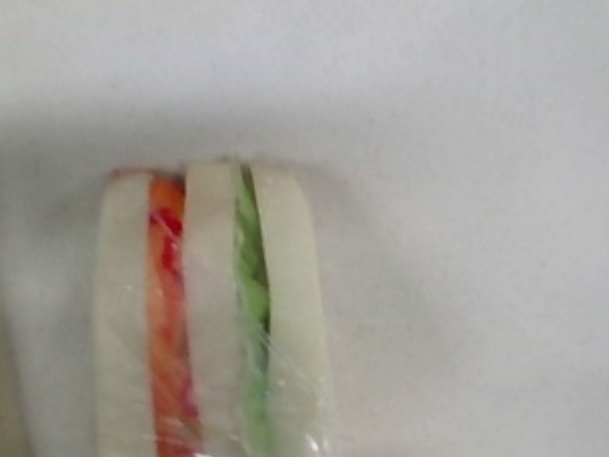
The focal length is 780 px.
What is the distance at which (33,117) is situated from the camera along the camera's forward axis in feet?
0.64

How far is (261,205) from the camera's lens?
0.17m

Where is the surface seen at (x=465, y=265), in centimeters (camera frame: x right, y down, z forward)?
(4.2, 1.0, 20.5)

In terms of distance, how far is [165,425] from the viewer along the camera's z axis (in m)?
0.14

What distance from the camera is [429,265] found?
20.5 centimetres

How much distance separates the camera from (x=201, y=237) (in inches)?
6.32

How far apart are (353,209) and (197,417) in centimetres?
7.7

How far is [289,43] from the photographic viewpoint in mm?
192

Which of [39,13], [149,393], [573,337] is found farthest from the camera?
[573,337]

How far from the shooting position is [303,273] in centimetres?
16.3

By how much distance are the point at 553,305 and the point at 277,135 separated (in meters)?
0.09

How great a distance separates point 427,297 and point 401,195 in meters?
0.03

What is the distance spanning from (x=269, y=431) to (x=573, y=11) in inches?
4.90

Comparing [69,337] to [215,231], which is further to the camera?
[69,337]

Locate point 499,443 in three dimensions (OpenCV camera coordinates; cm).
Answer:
(5.6, 6.1, 21.6)

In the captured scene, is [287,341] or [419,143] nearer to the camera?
[287,341]

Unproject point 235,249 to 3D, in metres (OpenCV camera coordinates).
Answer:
(-0.014, 0.005, 0.160)

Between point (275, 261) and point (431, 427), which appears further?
point (431, 427)

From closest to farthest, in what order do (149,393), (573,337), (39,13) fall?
(149,393)
(39,13)
(573,337)

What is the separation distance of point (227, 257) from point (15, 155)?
7.3 centimetres

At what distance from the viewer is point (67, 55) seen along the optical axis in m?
0.19

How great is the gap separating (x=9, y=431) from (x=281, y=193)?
0.10 metres

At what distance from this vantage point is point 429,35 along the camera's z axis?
0.631 ft
